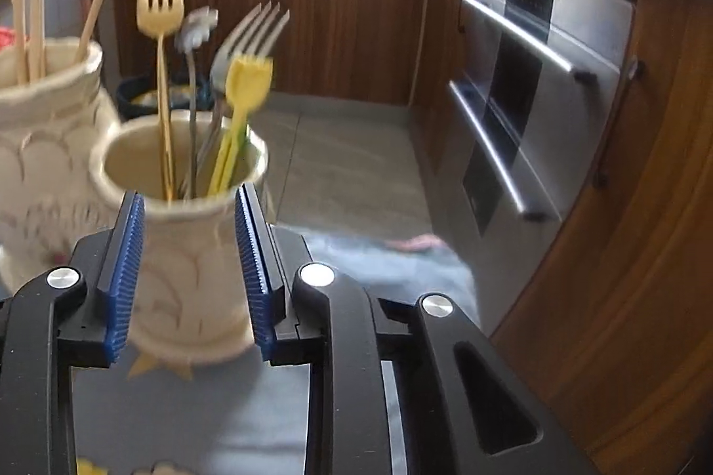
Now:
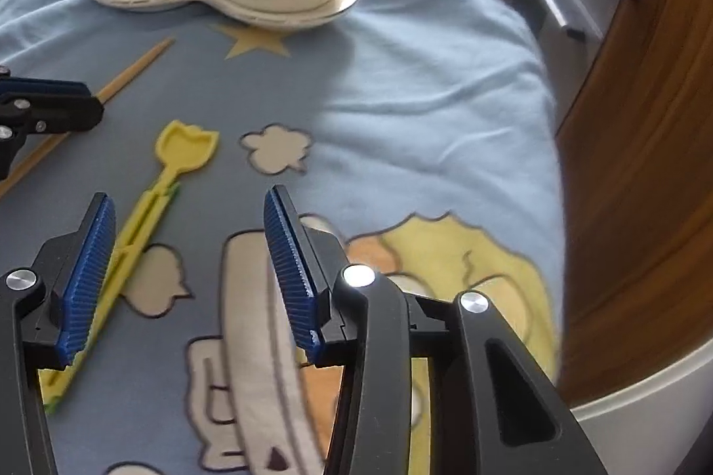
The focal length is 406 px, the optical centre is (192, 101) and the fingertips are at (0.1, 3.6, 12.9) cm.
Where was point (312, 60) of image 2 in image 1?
[215, 386]
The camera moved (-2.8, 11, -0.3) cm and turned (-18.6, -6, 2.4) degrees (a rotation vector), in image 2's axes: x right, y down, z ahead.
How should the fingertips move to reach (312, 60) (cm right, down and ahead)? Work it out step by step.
Match in image 1: (215, 386)
Lens distortion: too large to triangulate
Depth by eye ≈ 21.7 cm
Right of the camera ≈ 6.7 cm
Down from the camera ≈ -2.3 cm
From the fingertips = (right, down, depth) − fingertips = (6.7, -2.3, 21.7) − (0.1, 3.6, 12.9) = (6.6, -5.9, 8.8) cm
Between the fingers? no
